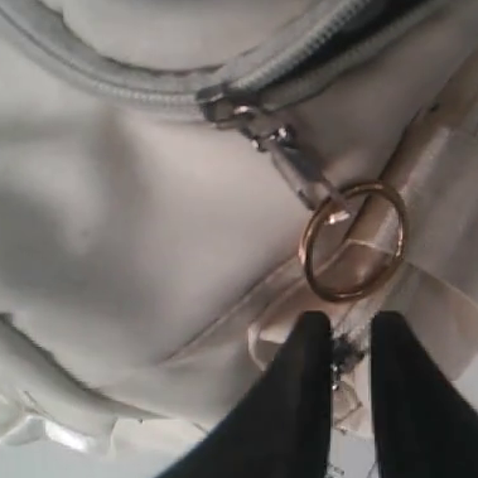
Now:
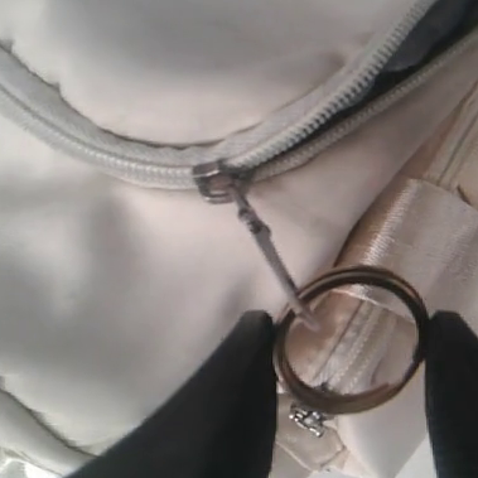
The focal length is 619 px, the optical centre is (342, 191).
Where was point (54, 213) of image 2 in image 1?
[65, 148]
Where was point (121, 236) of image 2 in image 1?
[133, 172]
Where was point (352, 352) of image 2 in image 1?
moved
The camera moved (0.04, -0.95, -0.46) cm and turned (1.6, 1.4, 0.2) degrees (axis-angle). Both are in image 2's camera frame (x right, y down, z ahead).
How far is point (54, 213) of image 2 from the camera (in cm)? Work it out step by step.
In image 1: (65, 148)
Lens distortion: small
Corrected for the turn = (65, 148) rotated by (-1.6, -1.4, -0.2) degrees = (47, 166)
Parallax in y = 166 - 213 = -47 px
Pixels from centre = 166 - 191 = -25 px
Depth = (focal length * move down - pixels from centre * move ahead) / parallax = (619 * (-0.95) - (-25) * (-0.46)) / (-47) = (-588.05 - 11.5) / (-47) = -599.55 / (-47) = 12.8 cm
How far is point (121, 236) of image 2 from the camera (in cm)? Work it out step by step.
In image 1: (133, 172)
Lens distortion: small
Corrected for the turn = (133, 172) rotated by (-1.6, -1.4, -0.2) degrees = (116, 190)
Parallax in y = 190 - 236 = -46 px
Pixels from centre = 190 - 191 = -1 px
Depth = (focal length * move down - pixels from centre * move ahead) / parallax = (619 * (-0.95) - (-1) * (-0.46)) / (-46) = (-588.05 - 0.46) / (-46) = -588.51 / (-46) = 12.8 cm
